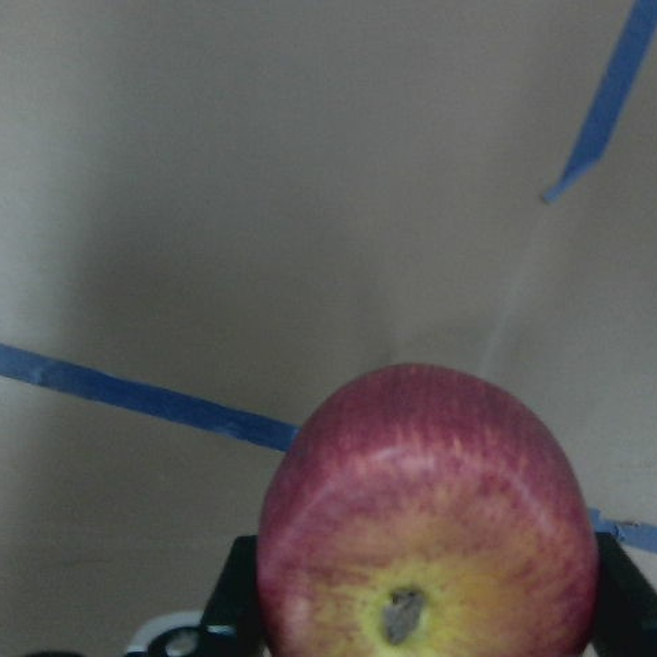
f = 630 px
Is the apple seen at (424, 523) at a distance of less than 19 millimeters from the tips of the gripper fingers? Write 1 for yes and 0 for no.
0
